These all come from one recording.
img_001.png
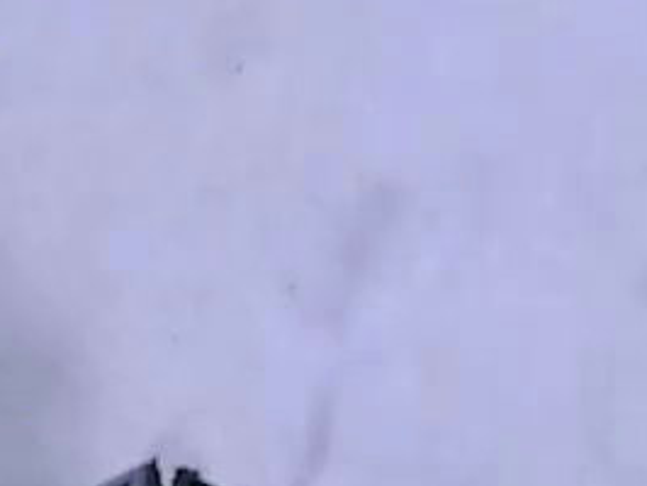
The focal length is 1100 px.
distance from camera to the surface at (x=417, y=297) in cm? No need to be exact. 16 cm
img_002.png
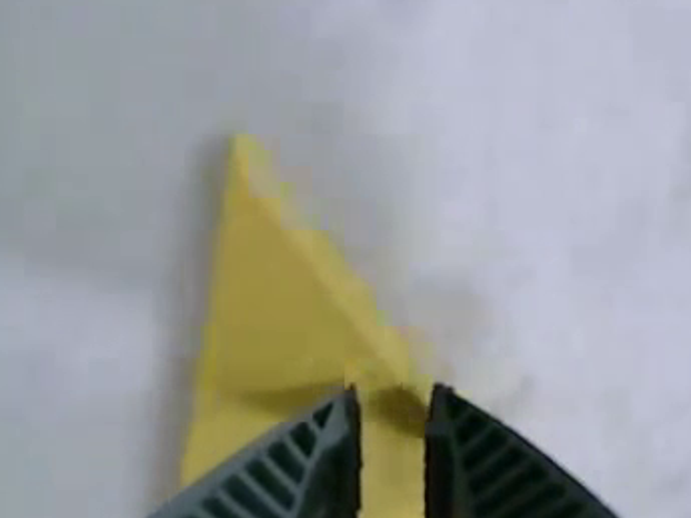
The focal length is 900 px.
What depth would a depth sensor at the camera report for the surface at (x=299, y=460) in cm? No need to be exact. 11 cm
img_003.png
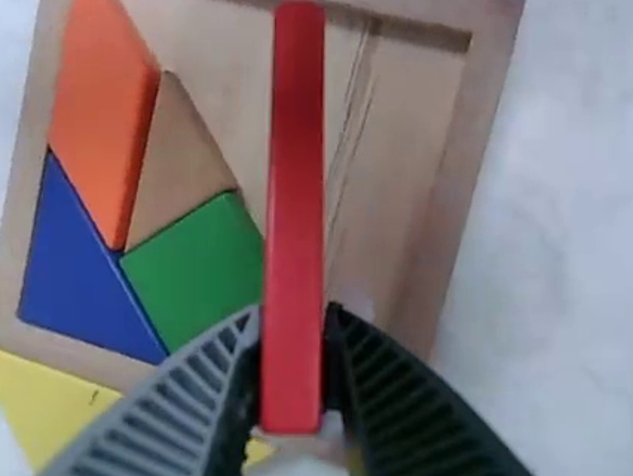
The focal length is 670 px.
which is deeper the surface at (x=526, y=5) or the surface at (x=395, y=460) the surface at (x=526, y=5)
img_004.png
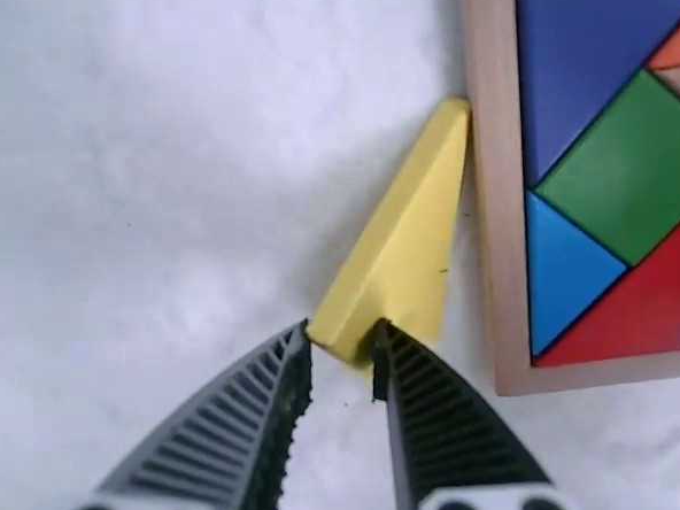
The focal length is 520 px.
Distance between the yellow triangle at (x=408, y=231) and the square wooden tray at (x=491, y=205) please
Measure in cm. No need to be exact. 2 cm
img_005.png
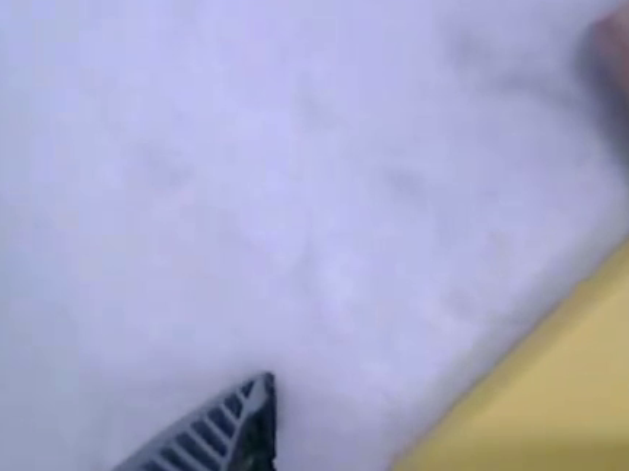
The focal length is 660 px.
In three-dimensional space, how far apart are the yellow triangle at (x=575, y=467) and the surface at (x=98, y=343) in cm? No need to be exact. 9 cm
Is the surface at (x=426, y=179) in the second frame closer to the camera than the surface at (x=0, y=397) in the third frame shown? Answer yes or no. yes
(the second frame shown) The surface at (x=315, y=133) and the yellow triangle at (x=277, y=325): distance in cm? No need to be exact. 3 cm
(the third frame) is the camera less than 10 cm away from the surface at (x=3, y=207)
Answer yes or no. no
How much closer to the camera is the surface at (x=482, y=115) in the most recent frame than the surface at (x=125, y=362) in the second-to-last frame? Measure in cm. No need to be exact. 5 cm
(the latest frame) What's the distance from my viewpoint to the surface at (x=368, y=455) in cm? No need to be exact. 12 cm
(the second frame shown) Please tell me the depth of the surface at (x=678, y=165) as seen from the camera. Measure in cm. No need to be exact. 11 cm
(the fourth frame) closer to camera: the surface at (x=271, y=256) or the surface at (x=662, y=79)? the surface at (x=662, y=79)
